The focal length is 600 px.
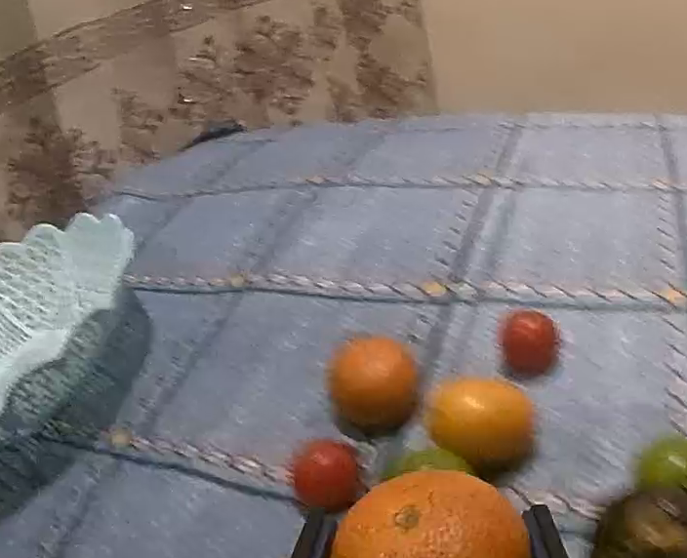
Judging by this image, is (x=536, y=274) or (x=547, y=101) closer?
(x=536, y=274)

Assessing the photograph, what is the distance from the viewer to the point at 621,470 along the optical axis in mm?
200

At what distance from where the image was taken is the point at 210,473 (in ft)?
0.821

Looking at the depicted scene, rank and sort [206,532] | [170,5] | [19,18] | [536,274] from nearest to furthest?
[206,532] → [536,274] → [19,18] → [170,5]

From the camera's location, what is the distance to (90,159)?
0.564 metres

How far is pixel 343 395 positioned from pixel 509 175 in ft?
0.806

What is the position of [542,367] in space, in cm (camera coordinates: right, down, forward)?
(8.6, 3.8, 24.9)

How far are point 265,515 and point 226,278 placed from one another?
187 millimetres

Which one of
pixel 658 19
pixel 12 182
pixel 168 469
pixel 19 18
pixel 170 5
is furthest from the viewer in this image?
pixel 658 19

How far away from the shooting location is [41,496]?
26.1cm

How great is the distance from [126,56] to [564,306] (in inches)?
23.26

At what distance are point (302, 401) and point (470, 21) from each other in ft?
3.363

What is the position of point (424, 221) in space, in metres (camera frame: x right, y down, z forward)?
(0.051, -0.037, 0.386)

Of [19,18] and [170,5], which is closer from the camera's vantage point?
[19,18]

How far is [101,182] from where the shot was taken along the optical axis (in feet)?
1.897

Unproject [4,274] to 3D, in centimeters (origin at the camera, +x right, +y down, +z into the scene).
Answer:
(-25.8, -1.2, 40.5)

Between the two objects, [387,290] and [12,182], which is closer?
[387,290]

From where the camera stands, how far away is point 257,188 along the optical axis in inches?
19.22

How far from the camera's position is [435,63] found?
116.9 cm

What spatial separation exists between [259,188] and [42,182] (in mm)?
263

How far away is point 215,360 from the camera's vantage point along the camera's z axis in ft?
1.042

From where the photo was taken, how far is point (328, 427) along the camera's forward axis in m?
0.260

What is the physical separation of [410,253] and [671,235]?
0.513 ft
